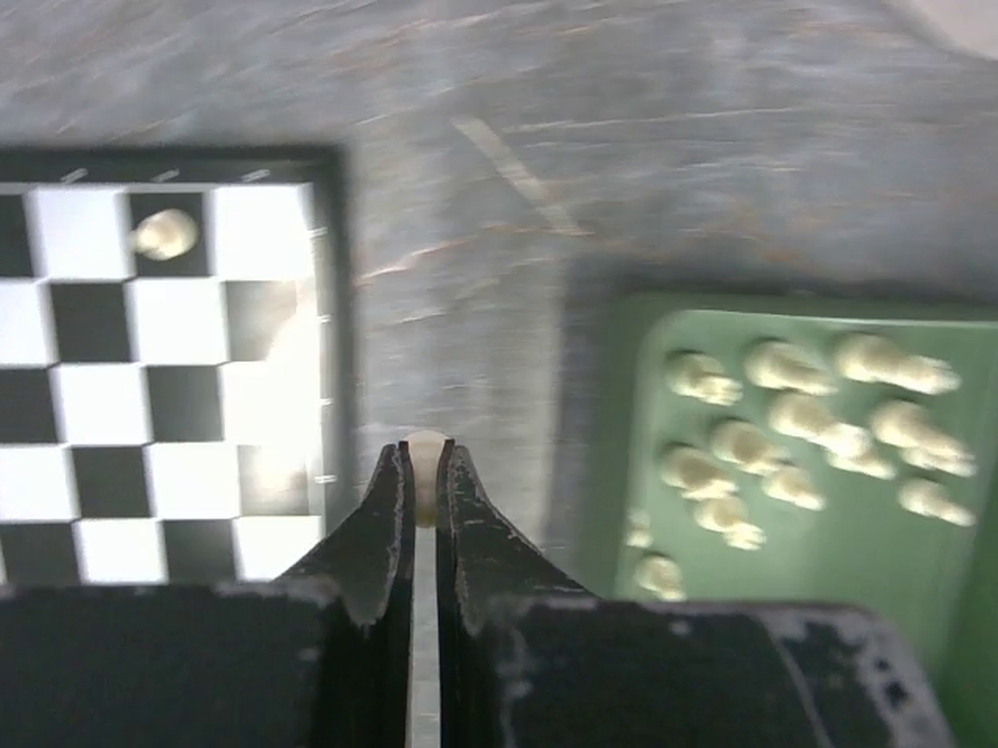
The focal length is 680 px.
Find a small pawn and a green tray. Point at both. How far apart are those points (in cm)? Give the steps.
Small pawn: at (696, 374), depth: about 27.5 cm
Green tray: at (980, 588), depth: about 29.8 cm
Offset in the image plane: about 16.7 cm
Depth offset = 29.8 - 27.5 = 2.3 cm
Total distance = sqrt(offset in the image plane^2 + depth offset^2) = sqrt(16.7^2 + 2.3^2) = 16.9 cm
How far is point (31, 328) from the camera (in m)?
0.246
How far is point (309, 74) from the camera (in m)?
0.244
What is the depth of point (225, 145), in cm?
24.8
